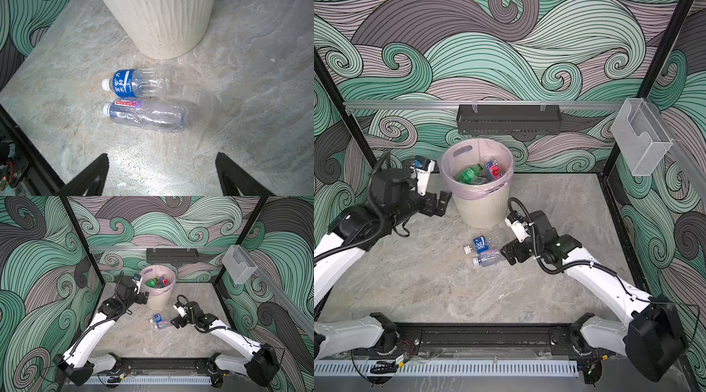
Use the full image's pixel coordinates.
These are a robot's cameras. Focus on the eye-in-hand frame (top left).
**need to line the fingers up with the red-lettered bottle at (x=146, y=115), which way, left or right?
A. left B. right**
A

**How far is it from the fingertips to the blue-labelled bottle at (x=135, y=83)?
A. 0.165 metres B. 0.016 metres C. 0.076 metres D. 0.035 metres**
A

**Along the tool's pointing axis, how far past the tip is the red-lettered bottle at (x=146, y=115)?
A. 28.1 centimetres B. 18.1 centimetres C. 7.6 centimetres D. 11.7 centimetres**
D

